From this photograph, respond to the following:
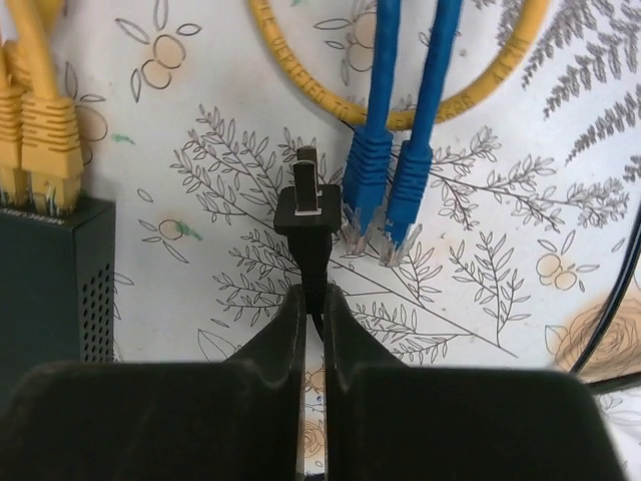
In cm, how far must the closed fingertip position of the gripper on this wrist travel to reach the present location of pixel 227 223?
4.2

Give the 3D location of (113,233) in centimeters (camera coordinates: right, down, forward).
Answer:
(-7.4, -0.4, 14.0)

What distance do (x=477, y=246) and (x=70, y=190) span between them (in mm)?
137

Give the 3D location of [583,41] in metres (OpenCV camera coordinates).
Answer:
(0.078, -0.061, 0.116)

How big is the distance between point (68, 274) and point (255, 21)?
0.094 m

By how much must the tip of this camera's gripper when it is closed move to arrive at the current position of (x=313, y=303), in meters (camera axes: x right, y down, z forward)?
(-0.001, 0.001, -0.010)

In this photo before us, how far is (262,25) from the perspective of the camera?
111mm

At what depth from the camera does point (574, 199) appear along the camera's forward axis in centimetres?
13.6

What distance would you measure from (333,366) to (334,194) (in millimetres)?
61

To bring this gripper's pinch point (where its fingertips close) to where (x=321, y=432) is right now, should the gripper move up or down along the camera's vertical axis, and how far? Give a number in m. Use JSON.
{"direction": "down", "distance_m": 0.068}

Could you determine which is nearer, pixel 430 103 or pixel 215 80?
pixel 430 103

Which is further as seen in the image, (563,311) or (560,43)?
(563,311)

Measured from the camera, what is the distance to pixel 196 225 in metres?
0.141

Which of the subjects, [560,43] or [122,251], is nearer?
[560,43]

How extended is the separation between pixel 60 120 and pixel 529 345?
184mm

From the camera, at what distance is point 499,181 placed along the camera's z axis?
134mm

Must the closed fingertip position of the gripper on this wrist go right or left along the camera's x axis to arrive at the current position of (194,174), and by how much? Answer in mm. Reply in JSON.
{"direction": "left", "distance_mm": 41}

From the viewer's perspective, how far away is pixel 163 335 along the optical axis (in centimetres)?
16.1

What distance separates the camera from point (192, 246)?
14.4 cm

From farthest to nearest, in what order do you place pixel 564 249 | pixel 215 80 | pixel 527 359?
1. pixel 527 359
2. pixel 564 249
3. pixel 215 80

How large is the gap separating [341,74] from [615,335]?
0.493 ft

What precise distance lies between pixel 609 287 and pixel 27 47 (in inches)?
8.05

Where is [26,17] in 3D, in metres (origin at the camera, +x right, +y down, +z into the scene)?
(-0.073, -0.056, 0.097)

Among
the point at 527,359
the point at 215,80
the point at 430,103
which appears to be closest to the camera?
the point at 430,103

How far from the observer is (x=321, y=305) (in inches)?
5.51

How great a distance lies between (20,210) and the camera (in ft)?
0.377

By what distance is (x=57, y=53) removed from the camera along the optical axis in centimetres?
11.8
